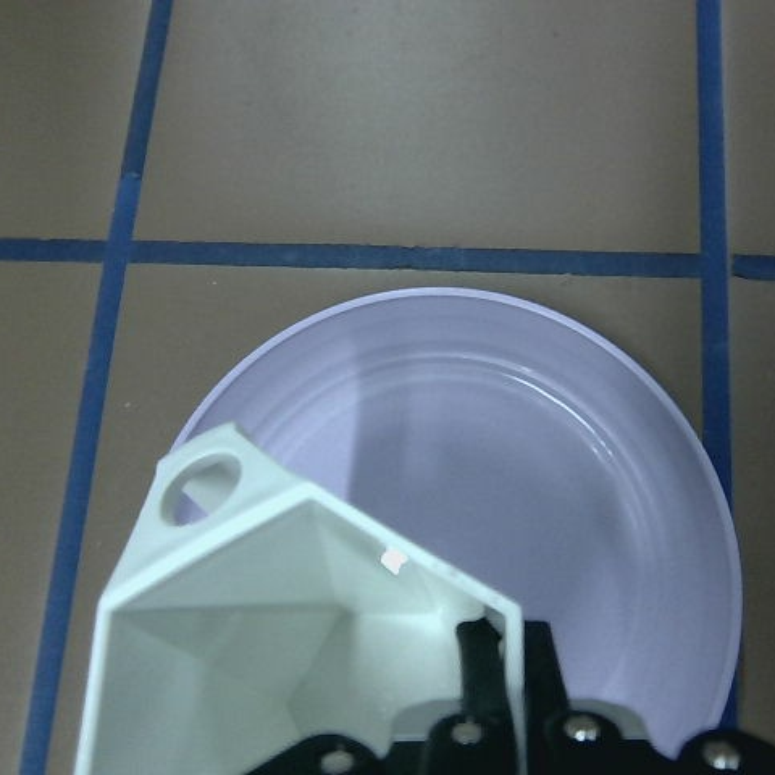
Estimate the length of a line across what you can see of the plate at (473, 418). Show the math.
Real size ≈ 17.6 cm
Edge pixels: (292, 327), (740, 615)
Size in pixels = √((740 - 292)² + (615 - 327)²) = 533 px
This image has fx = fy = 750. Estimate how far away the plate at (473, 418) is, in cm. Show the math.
Depth = focal length × real size / size in pixels = 750 × 17.6 / 533 = 24.8 cm
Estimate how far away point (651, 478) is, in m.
0.257
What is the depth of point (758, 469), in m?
0.269
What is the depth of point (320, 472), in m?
0.274
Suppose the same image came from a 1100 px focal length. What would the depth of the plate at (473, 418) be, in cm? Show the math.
Depth = focal length × real size / size in pixels = 1100 × 17.6 / 533 = 36.3 cm
